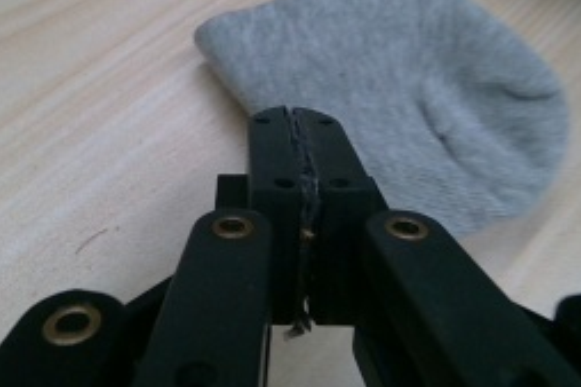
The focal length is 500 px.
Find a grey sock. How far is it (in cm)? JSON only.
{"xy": [380, 51], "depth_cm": 14.5}
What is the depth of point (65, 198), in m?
0.130
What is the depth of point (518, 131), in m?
0.139
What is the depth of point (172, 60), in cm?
15.5
